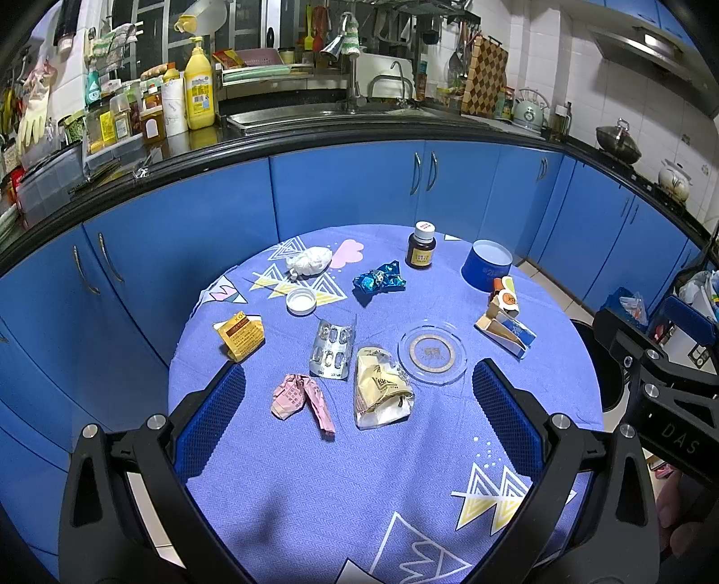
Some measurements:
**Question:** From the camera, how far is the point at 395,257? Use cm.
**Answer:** The camera sees the point at 395,257 at a depth of 45.8cm.

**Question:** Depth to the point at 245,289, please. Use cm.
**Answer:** Looking through the camera, the point at 245,289 is about 38.1cm away.

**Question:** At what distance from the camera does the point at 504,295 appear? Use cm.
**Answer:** Measured from the camera, the point at 504,295 is 34.3cm away.

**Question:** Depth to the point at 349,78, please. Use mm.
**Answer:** The point at 349,78 is at a depth of 756mm.

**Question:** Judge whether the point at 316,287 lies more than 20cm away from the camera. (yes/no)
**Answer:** yes

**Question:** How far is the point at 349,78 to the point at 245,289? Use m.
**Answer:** From the point at 349,78 to the point at 245,289 it is 0.832m.

